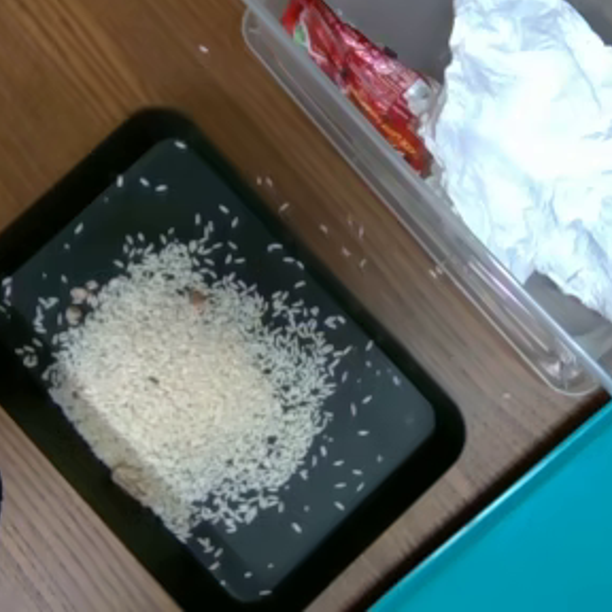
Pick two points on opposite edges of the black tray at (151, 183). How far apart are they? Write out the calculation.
Physical size ≈ 19.9 cm
Edge pixels: (76, 488), (320, 266)
Apparent size = √((320 − 76)² + (488 − 266)²) = 330 px
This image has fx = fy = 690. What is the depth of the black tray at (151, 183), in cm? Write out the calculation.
Distance from the camera = focal length × physical size ÷ apparent size = 690 × 19.9 ÷ 330 = 41.6 cm
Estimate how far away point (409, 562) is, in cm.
41.8
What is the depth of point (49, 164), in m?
0.435
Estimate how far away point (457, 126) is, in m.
0.398
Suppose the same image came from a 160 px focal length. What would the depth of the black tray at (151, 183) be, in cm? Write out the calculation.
Distance from the camera = focal length × physical size ÷ apparent size = 160 × 19.9 ÷ 330 = 9.6 cm
